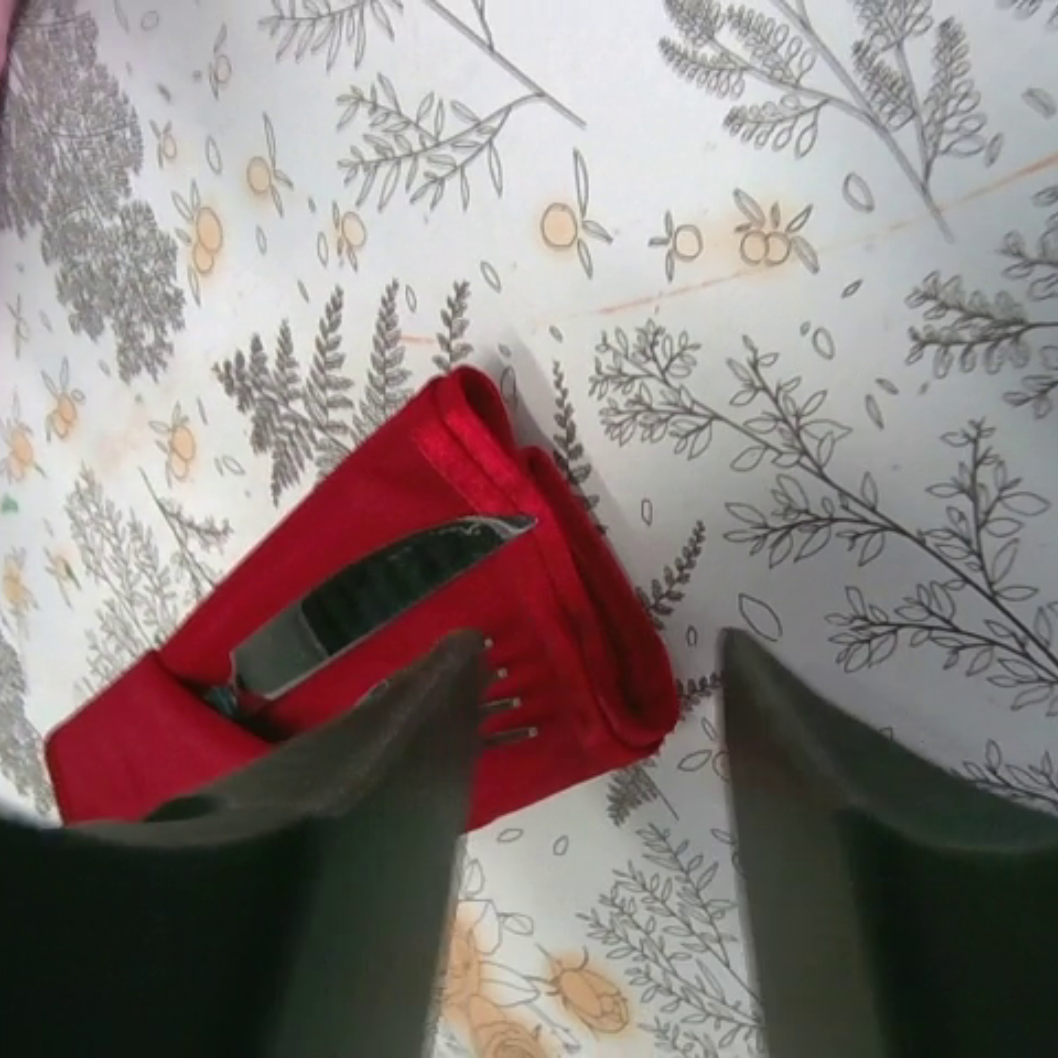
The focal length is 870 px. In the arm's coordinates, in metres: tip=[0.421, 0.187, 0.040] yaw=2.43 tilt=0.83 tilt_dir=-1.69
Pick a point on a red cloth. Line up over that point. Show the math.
Red cloth: at (578, 651)
Where the gripper would land: (645, 624)
Error right in the picture ≈ -0.010 m
Error up in the picture ≈ -0.005 m
Picture right, in the arm's axes = (cos(yaw), sin(yaw)) = (cos(2.43), sin(2.43)) = (-0.757, 0.653)
Picture up, in the arm's axes = (-sin(yaw), cos(yaw)) = (-0.653, -0.757)
Move = error right × picture right + error up × picture up = -0.010 × (-0.757, 0.653) + (-0.005) × (-0.653, -0.757) = (0.011, -0.003) m
Goal = tip + move = (0.421, 0.187) + (0.011, -0.003) = (0.432, 0.184) m
Length of the move = √(0.011² + (-0.003)²) = 0.011 m
Lined up to begin with (within 0.02 m)? 0.011 < 0.02, so yes
